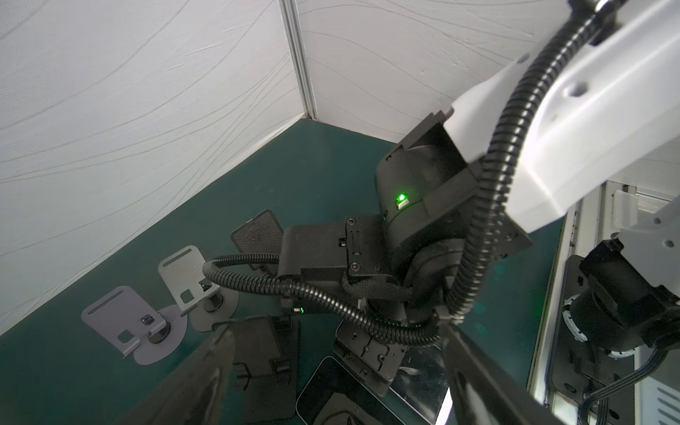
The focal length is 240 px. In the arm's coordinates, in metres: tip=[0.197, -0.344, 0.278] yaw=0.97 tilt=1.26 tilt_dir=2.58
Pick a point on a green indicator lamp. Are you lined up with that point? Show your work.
Green indicator lamp: at (402, 198)
Going straight down, the gripper lands at: (365, 421)
Offset right in the picture ≈ 0.040 m
Offset up in the picture ≈ 0.064 m
Picture right, in the arm's axes = (cos(yaw), sin(yaw)) = (cos(0.97), sin(0.97)) = (0.565, 0.825)
Picture up, in the arm's axes = (-sin(yaw), cos(yaw)) = (-0.825, 0.565)
Move = offset right × picture right + offset up × picture up = 0.040 × (0.565, 0.825) + 0.064 × (-0.825, 0.565) = (-0.030, 0.069) m
New position = tip + move = (0.197, -0.344) + (-0.030, 0.069) = (0.167, -0.275) m
Distance to move = √((-0.030)² + 0.069²) = 0.075 m
Lined up (within 0.02 m)? 0.075 ≥ 0.02, so no
